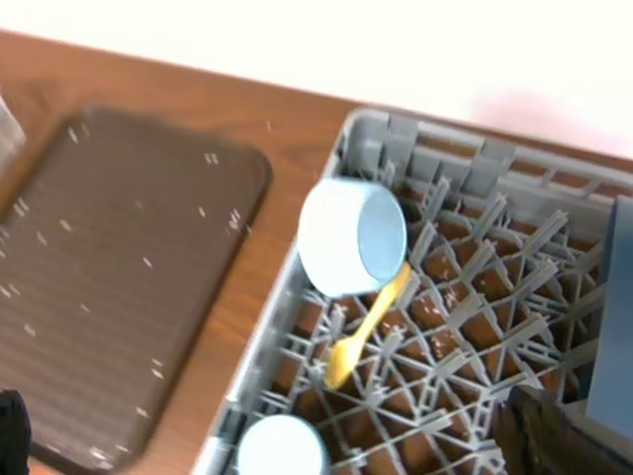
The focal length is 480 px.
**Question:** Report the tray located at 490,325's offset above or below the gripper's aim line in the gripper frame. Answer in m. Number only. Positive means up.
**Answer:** -0.190

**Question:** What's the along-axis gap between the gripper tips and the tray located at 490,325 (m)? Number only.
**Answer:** 0.332

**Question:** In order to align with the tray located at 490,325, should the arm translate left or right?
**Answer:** right

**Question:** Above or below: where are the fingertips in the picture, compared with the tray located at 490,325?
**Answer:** below

